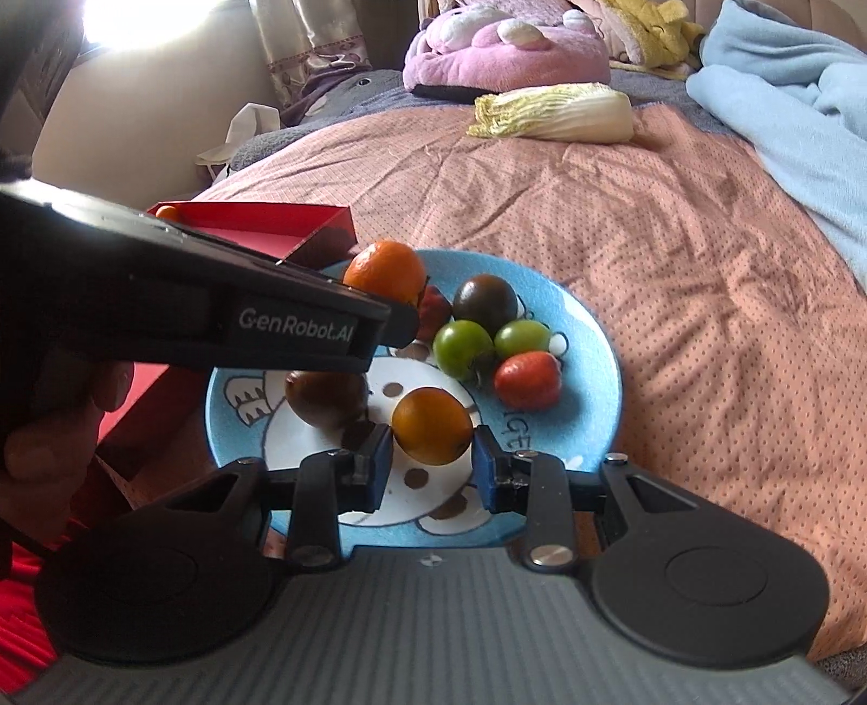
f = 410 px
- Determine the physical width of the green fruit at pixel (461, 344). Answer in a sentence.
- Side to side, the width of the green fruit at pixel (461, 344) is about 28 mm.
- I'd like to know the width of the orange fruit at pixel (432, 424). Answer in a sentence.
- Width-wise, the orange fruit at pixel (432, 424) comes in at 29 mm.
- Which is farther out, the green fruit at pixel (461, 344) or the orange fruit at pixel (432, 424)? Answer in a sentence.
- Of the green fruit at pixel (461, 344) and the orange fruit at pixel (432, 424), the one farther from the camera is the green fruit.
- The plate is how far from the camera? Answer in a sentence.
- The plate lies at roughly 162 mm from the camera.
